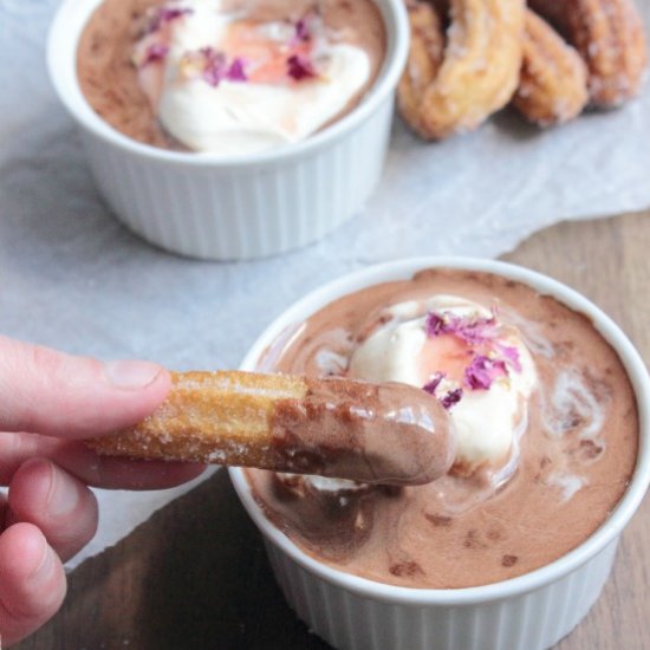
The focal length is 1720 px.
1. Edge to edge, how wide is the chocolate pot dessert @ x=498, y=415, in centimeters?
8.3cm
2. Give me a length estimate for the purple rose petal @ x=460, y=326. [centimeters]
1.6cm
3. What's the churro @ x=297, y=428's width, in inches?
0.7in
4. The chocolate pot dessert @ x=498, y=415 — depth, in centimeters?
36.6cm
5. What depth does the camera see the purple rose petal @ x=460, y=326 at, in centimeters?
38.0cm
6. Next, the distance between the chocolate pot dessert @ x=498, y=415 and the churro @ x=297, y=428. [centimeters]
4.9cm
